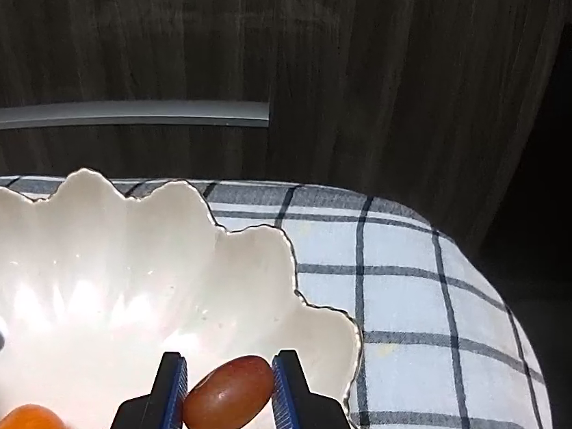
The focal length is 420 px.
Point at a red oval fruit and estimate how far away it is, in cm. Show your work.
Position in the image: (228, 396)
Edges: (210, 373), (248, 423)
Size in the image = √((248 − 210)² + (423 − 373)²) = 63 px
Real size ≈ 1.7 cm
Distance from the camera = focal length × real size / size in the image = 420 × 1.7 / 63 = 11.3 cm
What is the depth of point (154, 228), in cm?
24.1
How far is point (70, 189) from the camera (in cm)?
24.3
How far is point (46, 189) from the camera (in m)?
0.346
